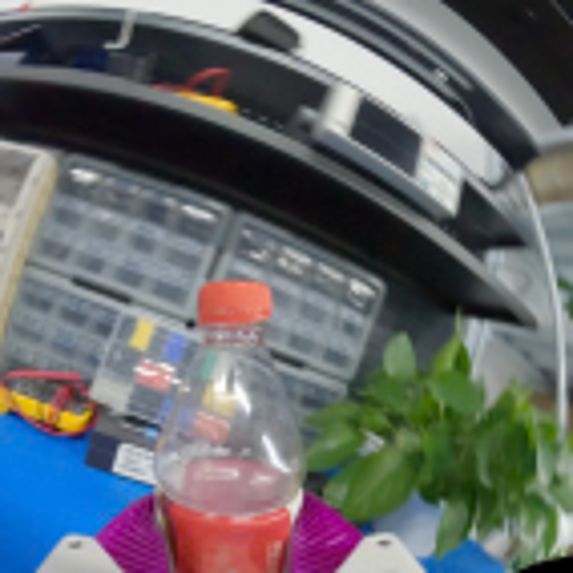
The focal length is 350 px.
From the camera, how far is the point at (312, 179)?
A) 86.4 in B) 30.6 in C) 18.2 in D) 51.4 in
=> C
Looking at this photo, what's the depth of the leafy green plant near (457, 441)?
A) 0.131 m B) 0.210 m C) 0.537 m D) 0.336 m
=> D
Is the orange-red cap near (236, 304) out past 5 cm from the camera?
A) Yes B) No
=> A
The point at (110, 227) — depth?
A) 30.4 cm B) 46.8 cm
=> B
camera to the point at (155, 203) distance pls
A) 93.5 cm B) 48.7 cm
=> B
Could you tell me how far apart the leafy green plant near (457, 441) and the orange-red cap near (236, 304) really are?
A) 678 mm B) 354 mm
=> B
